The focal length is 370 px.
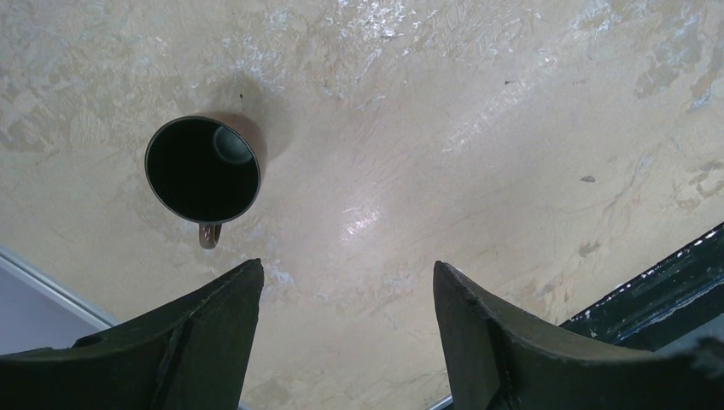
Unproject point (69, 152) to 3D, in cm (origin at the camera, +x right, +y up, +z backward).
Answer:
(-23.7, 4.4, -28.8)

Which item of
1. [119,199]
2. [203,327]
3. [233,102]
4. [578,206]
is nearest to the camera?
[203,327]

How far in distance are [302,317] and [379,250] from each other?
0.353 ft

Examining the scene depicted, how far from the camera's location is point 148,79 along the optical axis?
0.892 ft

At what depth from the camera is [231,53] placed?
0.887 ft

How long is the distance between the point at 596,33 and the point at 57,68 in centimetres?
40.9

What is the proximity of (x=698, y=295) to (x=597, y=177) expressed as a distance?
0.675ft

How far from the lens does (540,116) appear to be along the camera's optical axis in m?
0.310

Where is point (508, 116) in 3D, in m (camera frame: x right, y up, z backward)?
(0.118, 0.077, -0.308)

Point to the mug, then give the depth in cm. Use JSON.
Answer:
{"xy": [202, 171], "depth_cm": 27.0}

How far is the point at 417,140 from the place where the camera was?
0.310 m

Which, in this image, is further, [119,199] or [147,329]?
[119,199]

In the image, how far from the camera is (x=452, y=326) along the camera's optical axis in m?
0.115

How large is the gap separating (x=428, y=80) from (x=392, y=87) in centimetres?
2.9

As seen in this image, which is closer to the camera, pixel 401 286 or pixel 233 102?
pixel 233 102

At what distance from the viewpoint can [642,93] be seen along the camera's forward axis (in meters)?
0.310

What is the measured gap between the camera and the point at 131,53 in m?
0.264

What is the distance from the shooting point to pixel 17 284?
349 mm
